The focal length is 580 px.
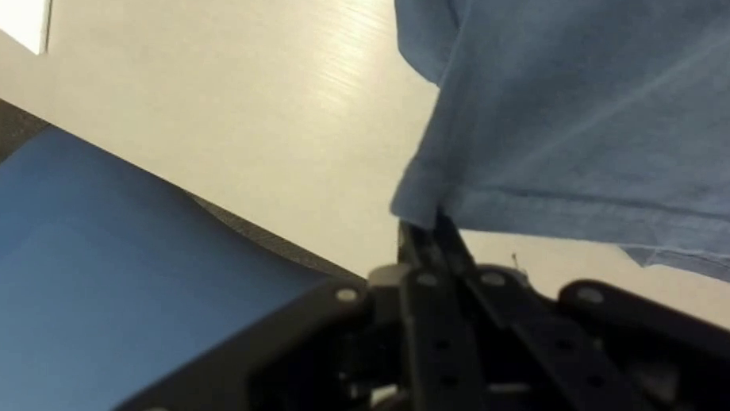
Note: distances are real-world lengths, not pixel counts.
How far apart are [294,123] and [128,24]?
13.1cm

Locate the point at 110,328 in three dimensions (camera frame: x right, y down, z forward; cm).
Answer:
(-25.6, 12.3, 57.1)

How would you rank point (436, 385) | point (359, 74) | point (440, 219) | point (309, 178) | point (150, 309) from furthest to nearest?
point (150, 309), point (309, 178), point (359, 74), point (440, 219), point (436, 385)

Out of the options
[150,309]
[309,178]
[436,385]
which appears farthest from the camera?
[150,309]

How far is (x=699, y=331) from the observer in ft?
0.375

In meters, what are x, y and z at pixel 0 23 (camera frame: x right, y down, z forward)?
(-0.273, -0.136, 0.410)

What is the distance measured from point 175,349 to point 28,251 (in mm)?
190

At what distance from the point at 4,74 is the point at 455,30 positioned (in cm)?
36.8

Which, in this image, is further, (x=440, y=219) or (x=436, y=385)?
(x=440, y=219)

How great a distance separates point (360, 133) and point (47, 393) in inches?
16.80

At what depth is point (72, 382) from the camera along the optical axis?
55.7 cm

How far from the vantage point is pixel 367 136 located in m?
0.364

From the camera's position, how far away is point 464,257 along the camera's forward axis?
0.467ft

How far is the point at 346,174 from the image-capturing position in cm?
38.8

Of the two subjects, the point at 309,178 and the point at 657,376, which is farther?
the point at 309,178

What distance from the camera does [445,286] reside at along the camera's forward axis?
0.418 feet

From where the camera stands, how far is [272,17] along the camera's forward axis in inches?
13.24

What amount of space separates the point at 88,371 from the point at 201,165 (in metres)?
0.278

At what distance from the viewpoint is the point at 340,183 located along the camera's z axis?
39.5 centimetres

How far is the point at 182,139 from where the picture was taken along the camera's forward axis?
1.382 feet

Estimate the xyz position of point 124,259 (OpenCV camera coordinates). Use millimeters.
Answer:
(-250, 56, 588)

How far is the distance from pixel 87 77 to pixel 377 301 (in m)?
0.375
